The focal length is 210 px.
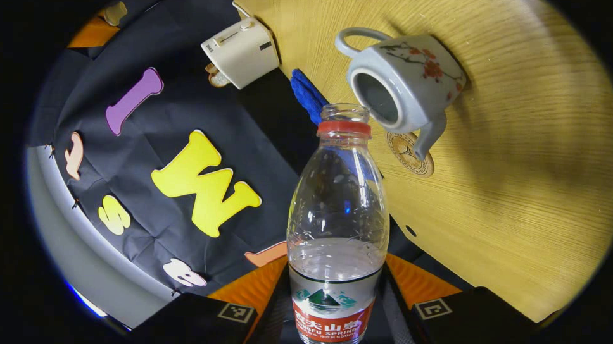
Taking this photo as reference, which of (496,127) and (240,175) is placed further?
(240,175)

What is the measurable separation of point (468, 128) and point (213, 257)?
37.65 inches

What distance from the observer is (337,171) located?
0.09 meters

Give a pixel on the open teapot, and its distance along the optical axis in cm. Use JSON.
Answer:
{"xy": [404, 83], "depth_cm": 9.8}

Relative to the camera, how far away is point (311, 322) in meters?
0.09

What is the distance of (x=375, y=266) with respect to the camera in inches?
3.53

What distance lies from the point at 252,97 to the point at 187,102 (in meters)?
0.24

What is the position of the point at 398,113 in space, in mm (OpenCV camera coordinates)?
(60, -45, 119)

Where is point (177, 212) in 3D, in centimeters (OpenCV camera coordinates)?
(-52.1, 17.7, 66.9)

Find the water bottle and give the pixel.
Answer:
(337,226)

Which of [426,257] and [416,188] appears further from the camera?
[426,257]

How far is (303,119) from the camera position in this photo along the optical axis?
61.4 cm

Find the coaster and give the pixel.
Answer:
(410, 153)

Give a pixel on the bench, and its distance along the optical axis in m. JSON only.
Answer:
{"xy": [502, 162], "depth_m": 0.126}

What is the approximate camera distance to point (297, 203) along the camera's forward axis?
9.9 cm

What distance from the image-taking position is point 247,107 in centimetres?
58.9

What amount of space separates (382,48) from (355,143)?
0.08 metres

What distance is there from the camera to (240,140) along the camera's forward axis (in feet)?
2.01

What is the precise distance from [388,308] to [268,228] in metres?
0.68

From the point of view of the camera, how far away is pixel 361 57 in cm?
11.3

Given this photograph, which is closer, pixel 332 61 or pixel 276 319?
pixel 276 319
